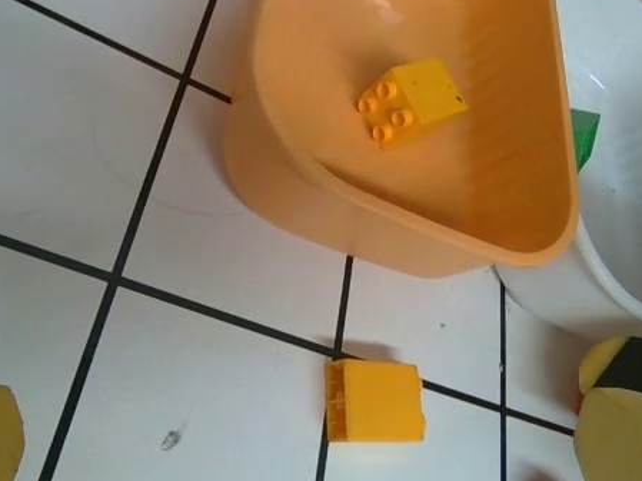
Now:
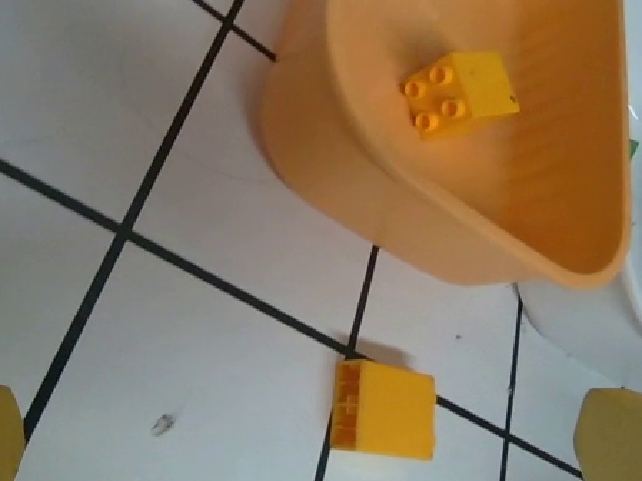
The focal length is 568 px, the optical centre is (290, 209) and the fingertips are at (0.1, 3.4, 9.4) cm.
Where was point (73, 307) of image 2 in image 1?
[79, 349]
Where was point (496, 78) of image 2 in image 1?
[440, 82]
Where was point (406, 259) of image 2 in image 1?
[380, 263]
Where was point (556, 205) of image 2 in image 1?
[514, 190]
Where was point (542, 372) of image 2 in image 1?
[531, 346]
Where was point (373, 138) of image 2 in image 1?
[308, 166]
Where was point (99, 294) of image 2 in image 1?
[100, 335]
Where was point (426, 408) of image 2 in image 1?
[412, 394]
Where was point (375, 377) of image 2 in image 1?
[359, 373]
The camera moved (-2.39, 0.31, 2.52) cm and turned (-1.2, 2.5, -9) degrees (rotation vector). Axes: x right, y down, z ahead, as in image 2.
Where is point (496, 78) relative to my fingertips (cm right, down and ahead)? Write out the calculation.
Match in image 1: (440, 82)
Lens distortion: small
With the camera's turn undone = (440, 82) rotated by (1.2, -2.5, 9) degrees = (433, 94)
Shift in x = 433 - 496 = -63 px
Pixels from centre = 433 - 290 = 143 px
Depth = (focal length * move right - pixels from centre * move ahead) / shift = (568 * (-2.39) - 143 * 2.52) / (-63) = (-1357.52 - 360.36) / (-63) = -1717.88 / (-63) = 27.3 cm
Right of the camera = (x - centre x) * depth / focal length = (496 - 290) * 27.3 / 568 = 9.9 cm
Down from the camera = (y - centre y) * depth / focal length = (78 - 209) * 27.3 / 568 = -6.3 cm
Offset = (right, down, depth) - fingertips = (9.9, -6.3, 27.3) - (0.1, 3.4, 9.4) = (9.8, -9.7, 17.9) cm
Between the fingers? no
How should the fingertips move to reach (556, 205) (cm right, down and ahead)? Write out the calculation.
Match in image 1: (514, 190)
Lens distortion: small
With the camera's turn undone = (514, 190) rotated by (1.2, -2.5, 9) degrees = (487, 211)
Shift in x = 487 - 556 = -69 px
Pixels from centre = 487 - 290 = 197 px
Depth = (focal length * move right - pixels from centre * move ahead) / shift = (568 * (-2.39) - 197 * 2.52) / (-69) = (-1357.52 - 496.44) / (-69) = -1853.96 / (-69) = 26.9 cm
Right of the camera ~ 12.8 cm
Down from the camera ~ -0.2 cm
Offset = (right, down, depth) - fingertips = (12.8, -0.2, 26.9) - (0.1, 3.4, 9.4) = (12.7, -3.6, 17.5) cm
Between the fingers? no
